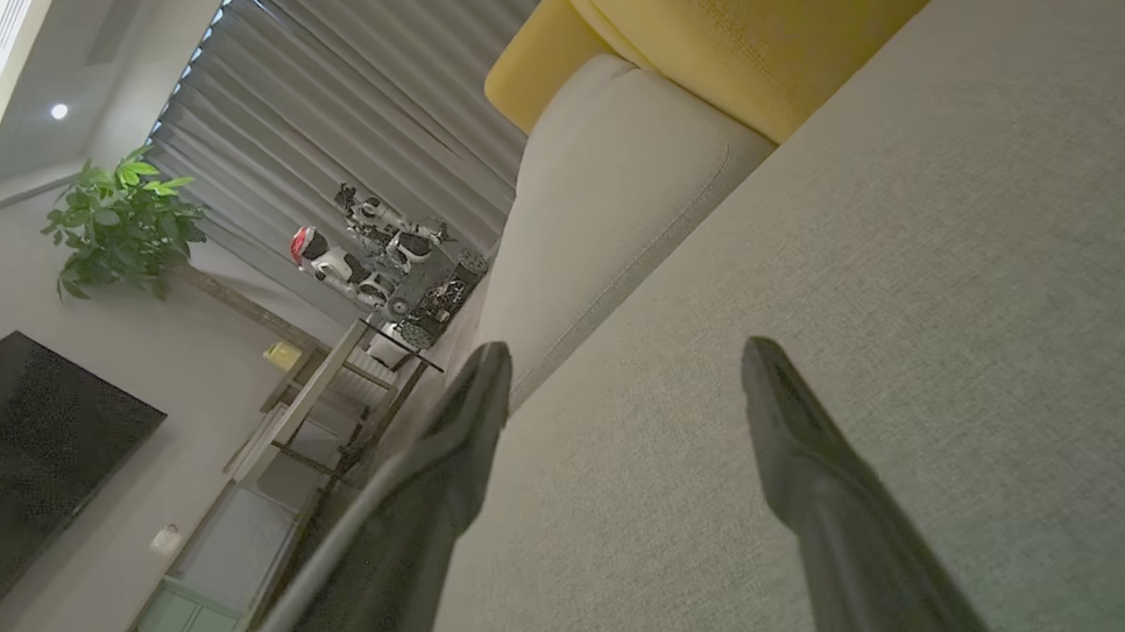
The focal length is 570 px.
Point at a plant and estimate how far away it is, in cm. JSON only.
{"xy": [124, 221], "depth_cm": 287.1}
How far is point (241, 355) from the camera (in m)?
3.367
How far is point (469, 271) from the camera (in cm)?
354.7
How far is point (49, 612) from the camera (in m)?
1.927
